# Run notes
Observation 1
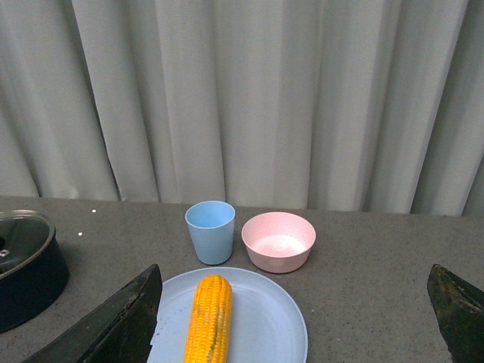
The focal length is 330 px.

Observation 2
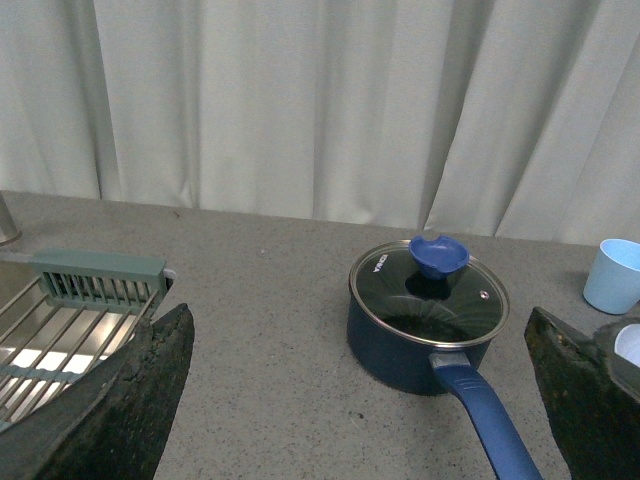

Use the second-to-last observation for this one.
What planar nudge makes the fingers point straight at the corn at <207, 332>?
2.7 inches left / 9.3 inches down.
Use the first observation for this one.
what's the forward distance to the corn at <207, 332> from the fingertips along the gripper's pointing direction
6.3 inches.
